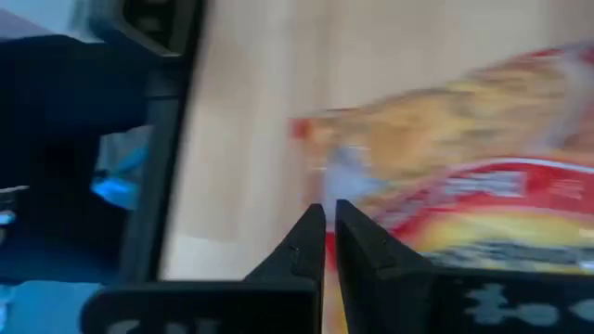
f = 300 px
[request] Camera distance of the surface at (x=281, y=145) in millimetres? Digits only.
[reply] 159
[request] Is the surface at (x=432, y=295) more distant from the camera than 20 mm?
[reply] yep
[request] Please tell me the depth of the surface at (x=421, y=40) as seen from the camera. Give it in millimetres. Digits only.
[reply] 143
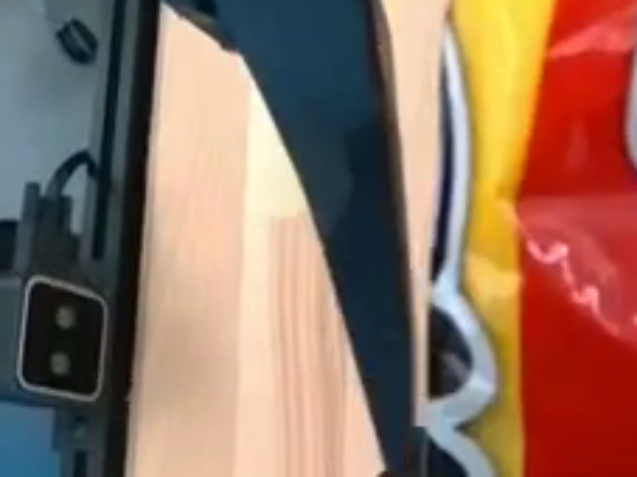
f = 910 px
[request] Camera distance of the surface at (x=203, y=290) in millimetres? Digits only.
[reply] 382
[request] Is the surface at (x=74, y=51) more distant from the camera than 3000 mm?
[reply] nope
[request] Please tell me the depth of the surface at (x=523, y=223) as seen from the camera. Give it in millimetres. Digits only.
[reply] 59
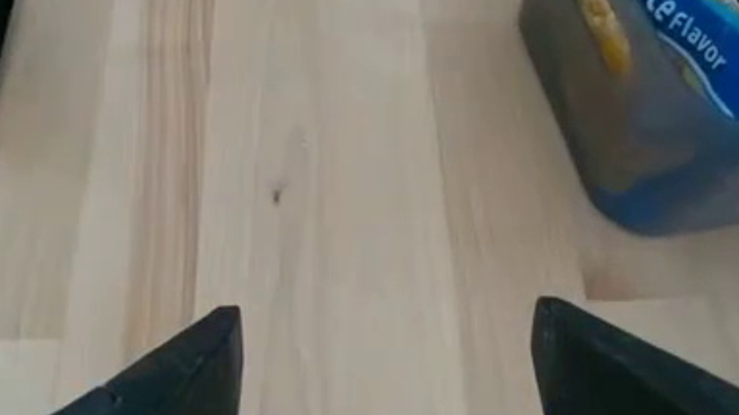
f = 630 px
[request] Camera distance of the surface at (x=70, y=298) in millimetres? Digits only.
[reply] 217
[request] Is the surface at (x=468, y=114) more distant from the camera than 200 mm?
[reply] yep
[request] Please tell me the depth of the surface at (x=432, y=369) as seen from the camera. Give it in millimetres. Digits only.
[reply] 212
